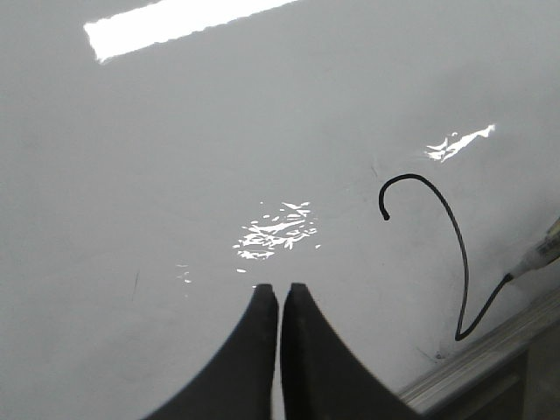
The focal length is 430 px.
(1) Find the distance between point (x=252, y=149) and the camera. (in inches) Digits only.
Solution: 10.5
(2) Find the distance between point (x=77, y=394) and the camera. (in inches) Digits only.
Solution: 8.6
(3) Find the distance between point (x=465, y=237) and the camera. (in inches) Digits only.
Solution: 11.5
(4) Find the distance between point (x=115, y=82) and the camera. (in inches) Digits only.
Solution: 9.9
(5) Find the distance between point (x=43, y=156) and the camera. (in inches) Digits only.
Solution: 9.3
